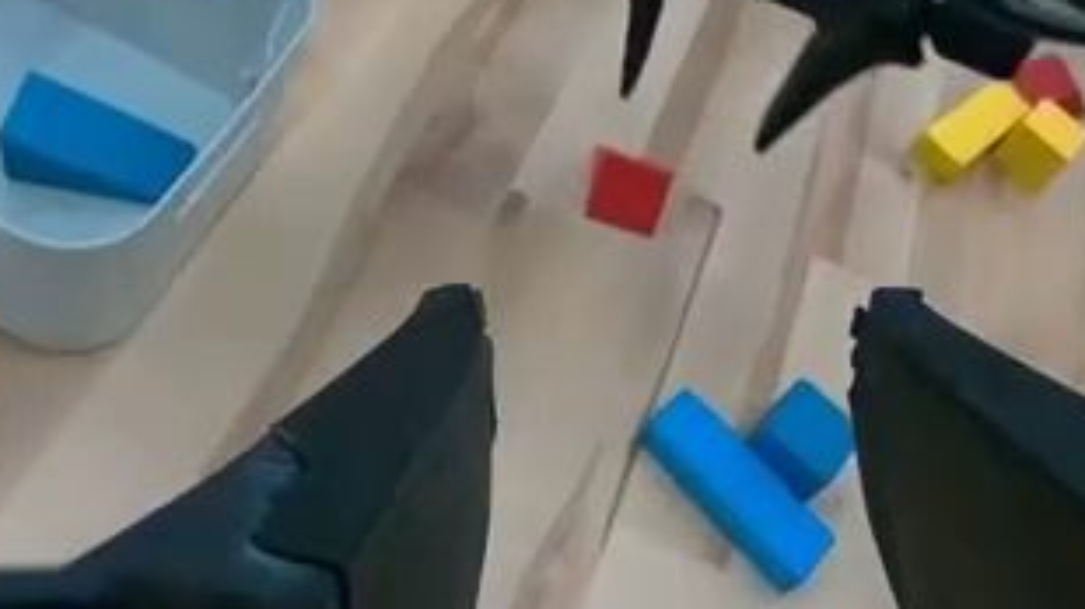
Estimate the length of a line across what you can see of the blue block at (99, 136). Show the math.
Actual size ≈ 3.3 cm
Edges: (75, 191), (114, 105)
Size in the image = √((114 - 75)² + (191 - 105)²) = 94 px
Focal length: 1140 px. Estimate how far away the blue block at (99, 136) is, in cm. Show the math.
Distance from the camera = focal length × actual size / size in the image = 1140 × 3.3 / 94 = 40.0 cm
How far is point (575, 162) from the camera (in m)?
0.490
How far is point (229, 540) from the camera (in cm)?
6.1
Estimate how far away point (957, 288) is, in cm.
51.5
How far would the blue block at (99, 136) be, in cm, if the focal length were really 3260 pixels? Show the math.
Distance from the camera = focal length × actual size / size in the image = 3260 × 3.3 / 94 = 114.4 cm
